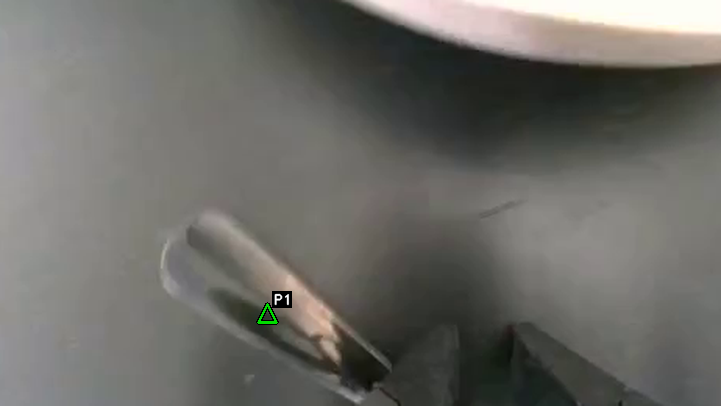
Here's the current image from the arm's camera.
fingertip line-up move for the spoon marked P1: left by 1.8 inches and up by 0.3 inches
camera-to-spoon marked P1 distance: 4.2 inches
